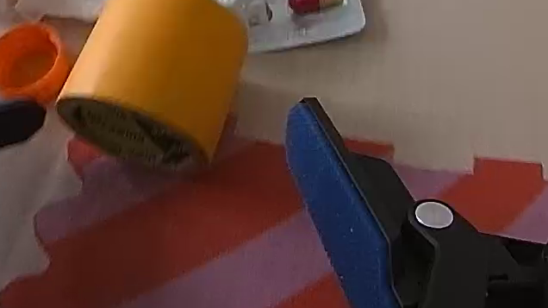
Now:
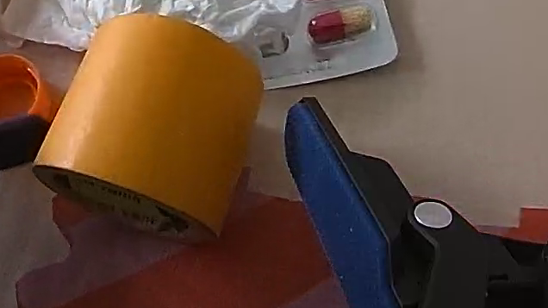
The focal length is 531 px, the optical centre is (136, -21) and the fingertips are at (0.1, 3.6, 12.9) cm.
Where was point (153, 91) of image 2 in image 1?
[157, 38]
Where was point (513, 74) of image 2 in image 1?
[470, 45]
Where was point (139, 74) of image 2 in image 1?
[146, 26]
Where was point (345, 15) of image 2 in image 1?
out of view
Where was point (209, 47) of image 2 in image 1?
[204, 9]
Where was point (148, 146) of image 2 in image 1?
[152, 80]
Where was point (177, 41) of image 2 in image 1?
[176, 0]
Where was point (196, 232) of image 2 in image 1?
[191, 162]
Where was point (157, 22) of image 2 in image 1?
out of view
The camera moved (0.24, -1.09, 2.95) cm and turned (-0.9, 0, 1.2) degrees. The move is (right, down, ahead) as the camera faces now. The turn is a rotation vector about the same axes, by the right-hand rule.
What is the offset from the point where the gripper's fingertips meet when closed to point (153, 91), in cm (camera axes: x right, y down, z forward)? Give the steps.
Match in image 1: (157, 38)
Lens distortion: small
Corrected for the turn = (157, 38) rotated by (0.9, 0, -1.2) degrees = (158, 29)
Disparity in y = 29 − 91 = -62 px
Pixels from centre = 29 − (-21) = 50 px
Depth = (focal length × move down − pixels from centre × move ahead) / disparity = (531 × (-1.09) − 50 × 2.95) / (-62) = (-578.79 − 147.5) / (-62) = -726.29 / (-62) = 11.7 cm
Right of the camera = (x − centre x) × depth / focal length = (153 − 136) × 11.7 / 531 = 0.4 cm
Down from the camera = (y − centre y) × depth / focal length = (91 − (-21)) × 11.7 / 531 = 2.5 cm
From the fingertips = (right, down, depth) − fingertips = (0.4, 2.5, 11.7) − (0.1, 3.6, 12.9) = (0.3, -1.1, -1.2) cm
Between the fingers? maybe
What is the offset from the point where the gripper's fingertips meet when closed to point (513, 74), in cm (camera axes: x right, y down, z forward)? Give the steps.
Match in image 1: (470, 45)
Lens distortion: too large to triangulate
Estimated depth ≈ 13.2 cm
Right of the camera ≈ 11.7 cm
Down from the camera ≈ 2.9 cm
From the fingertips = (right, down, depth) − fingertips = (11.7, 2.9, 13.2) − (0.1, 3.6, 12.9) = (11.6, -0.7, 0.3) cm
Between the fingers? no
